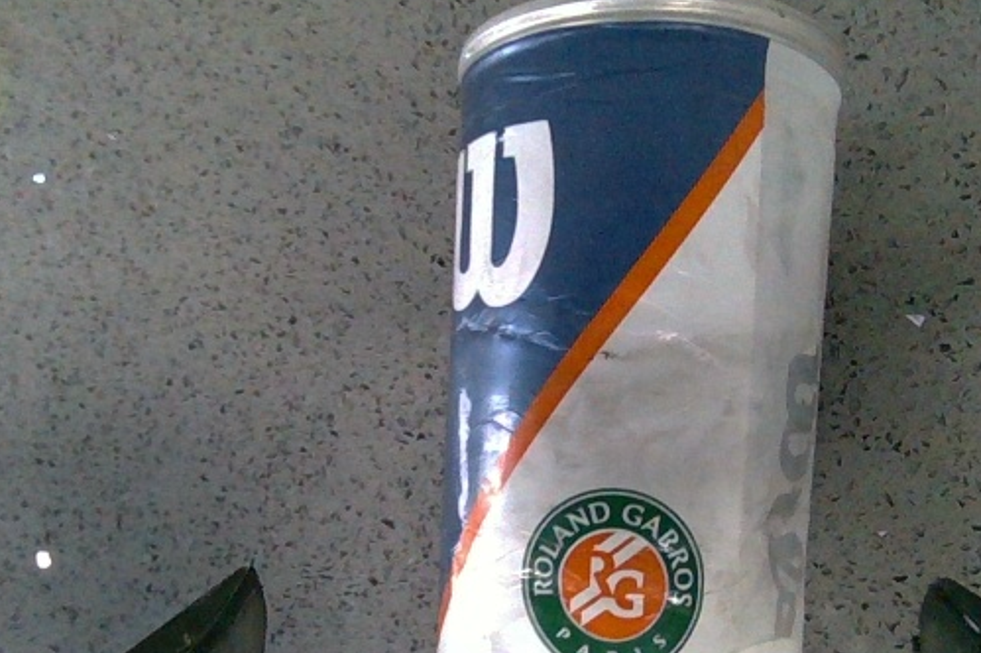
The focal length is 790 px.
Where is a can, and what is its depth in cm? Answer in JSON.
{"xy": [643, 179], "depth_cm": 12.0}
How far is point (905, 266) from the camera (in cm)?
17.5
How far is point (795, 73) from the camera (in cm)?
12.4
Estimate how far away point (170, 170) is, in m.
0.247
